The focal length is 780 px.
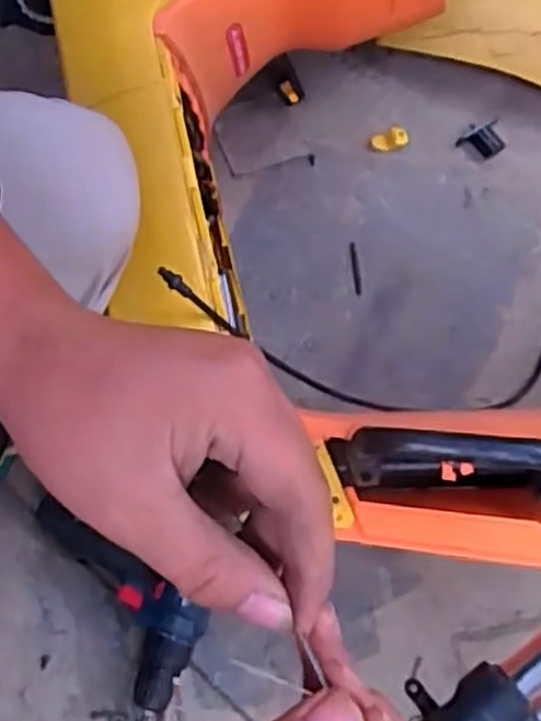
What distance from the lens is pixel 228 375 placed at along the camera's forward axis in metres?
0.252

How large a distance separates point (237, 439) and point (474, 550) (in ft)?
1.202

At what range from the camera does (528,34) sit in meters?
0.958

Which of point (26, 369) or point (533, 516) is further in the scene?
point (533, 516)

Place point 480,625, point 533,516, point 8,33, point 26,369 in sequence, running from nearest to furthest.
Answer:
1. point 26,369
2. point 533,516
3. point 480,625
4. point 8,33

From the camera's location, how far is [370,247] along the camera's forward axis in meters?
0.977

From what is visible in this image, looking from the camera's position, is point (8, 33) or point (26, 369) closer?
point (26, 369)

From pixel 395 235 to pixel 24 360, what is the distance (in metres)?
0.775

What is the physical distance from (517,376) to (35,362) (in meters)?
0.776

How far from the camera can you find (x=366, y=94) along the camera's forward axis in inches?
40.12

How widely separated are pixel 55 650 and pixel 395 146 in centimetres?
71.6

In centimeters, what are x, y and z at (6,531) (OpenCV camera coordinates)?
(-28.8, 18.1, 82.9)

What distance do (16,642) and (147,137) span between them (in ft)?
1.740

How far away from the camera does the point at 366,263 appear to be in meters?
0.972

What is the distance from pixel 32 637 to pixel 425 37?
849 millimetres

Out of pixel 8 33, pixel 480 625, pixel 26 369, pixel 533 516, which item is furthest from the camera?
pixel 8 33

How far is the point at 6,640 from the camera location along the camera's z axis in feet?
2.635

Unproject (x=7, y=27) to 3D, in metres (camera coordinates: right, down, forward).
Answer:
(-0.350, -0.443, 0.957)

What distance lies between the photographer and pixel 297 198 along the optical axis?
3.221 feet

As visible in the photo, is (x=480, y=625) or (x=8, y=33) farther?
(x=8, y=33)

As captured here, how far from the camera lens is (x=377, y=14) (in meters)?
0.837

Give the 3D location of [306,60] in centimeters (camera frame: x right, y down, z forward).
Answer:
(4.4, -40.0, 101.2)

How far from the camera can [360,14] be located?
832 mm
